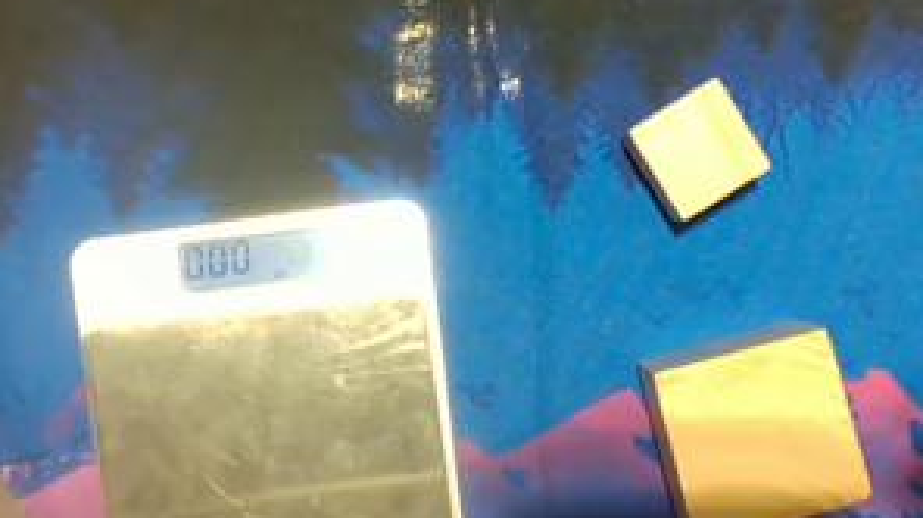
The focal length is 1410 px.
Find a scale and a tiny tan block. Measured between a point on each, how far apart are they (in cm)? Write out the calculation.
Scale: pixel (257, 319), depth ≈ 41.3 cm
Tiny tan block: pixel (700, 154), depth ≈ 39.5 cm
Gap across the image ≈ 13.6 cm
Depth gap = 41.3 - 39.5 = 1.8 cm
Straight-line distance = √(gap across the image² + depth gap²) = √(13.6² + 1.8²) = 13.7 cm
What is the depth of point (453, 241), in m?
0.425
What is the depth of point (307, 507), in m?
0.412
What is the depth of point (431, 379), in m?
0.413
